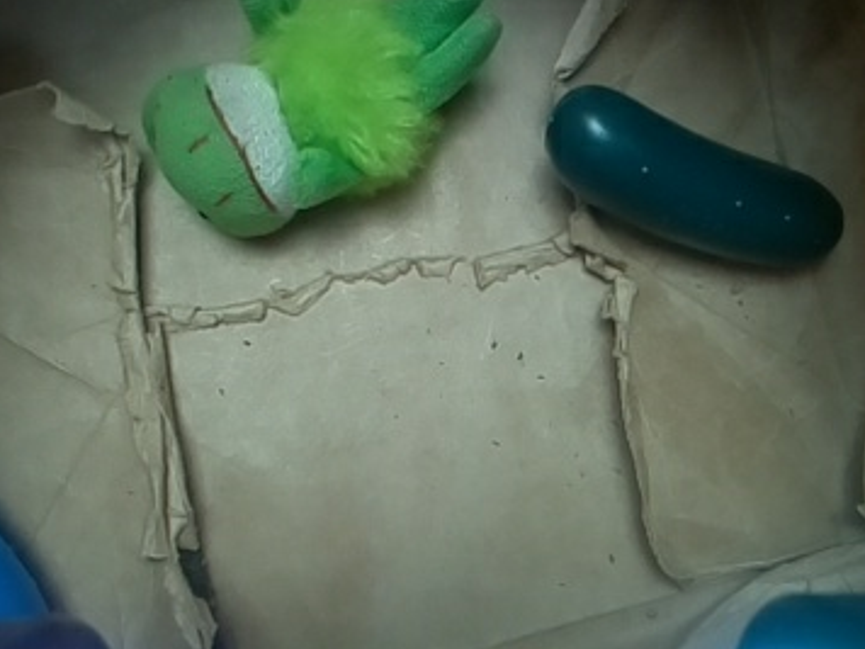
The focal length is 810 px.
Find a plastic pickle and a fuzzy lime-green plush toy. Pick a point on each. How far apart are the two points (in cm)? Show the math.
Plastic pickle: at (691, 176), depth: about 16.4 cm
Fuzzy lime-green plush toy: at (312, 100), depth: about 15.5 cm
Offset across the image: about 7.8 cm
Depth offset = 16.4 - 15.5 = 0.9 cm
Total distance = sqrt(offset across the image^2 + depth offset^2) = sqrt(7.8^2 + 0.9^2) = 7.9 cm
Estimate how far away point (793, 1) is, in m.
0.17
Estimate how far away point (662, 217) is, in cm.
16.9
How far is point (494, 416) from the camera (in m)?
0.19
